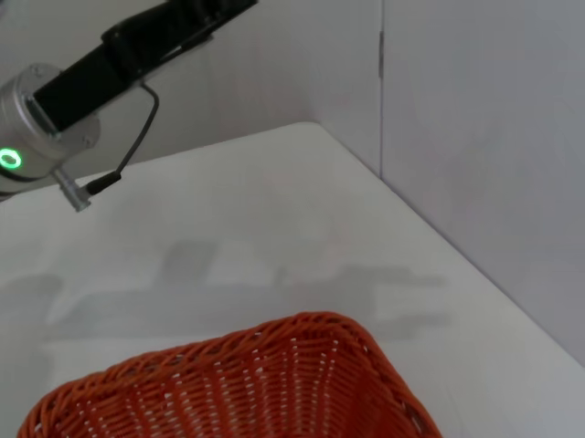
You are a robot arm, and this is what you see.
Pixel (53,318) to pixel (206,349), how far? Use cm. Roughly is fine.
Roughly 24 centimetres.
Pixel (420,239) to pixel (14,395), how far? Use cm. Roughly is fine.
Roughly 40 centimetres.
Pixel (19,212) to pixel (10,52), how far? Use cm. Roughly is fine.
Roughly 29 centimetres.
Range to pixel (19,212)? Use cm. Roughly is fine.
Depth: 73 centimetres.
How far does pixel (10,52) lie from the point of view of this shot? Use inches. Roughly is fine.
The camera is 34 inches from pixel (10,52).
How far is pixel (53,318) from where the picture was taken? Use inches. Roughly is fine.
Its depth is about 22 inches.
